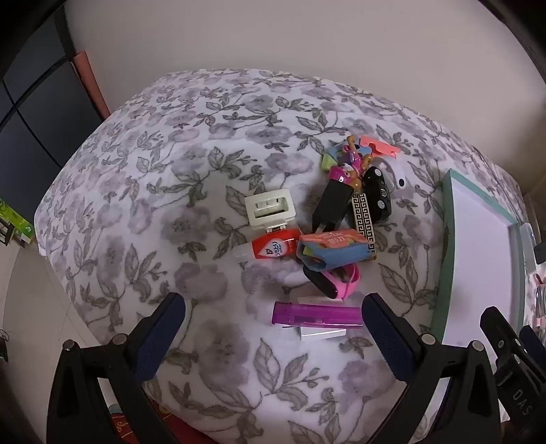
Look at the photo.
Input: Which would the camera see as farther away: the point at x=315, y=242 or the red tube at pixel x=276, y=247?
Output: the red tube at pixel x=276, y=247
Input: Roughly how much farther back than the point at x=335, y=322 is the cream socket at pixel x=270, y=208? No need to be exact.
Output: 0.06 metres
Input: How far does the purple lighter at pixel x=316, y=315 lie from the point of view of this shot? No need to be exact.
Output: 0.16 metres
Input: Which lies at a shorter distance from the camera: the black car key at pixel x=377, y=195 or the flowered cloth at pixel x=171, y=205?
Output: the black car key
Input: What is the distance between the camera and the blue-and-orange case at pixel x=333, y=254? No need to be exact.
Output: 0.17 metres
Input: is the point at x=326, y=81 behind the black charger at pixel x=333, y=203 depth-wise
Output: yes
Input: how far away is the blue-and-orange case at pixel x=333, y=254 from the flowered cloth at pixel x=171, y=205
No need to be exact.
Output: 0.22 metres
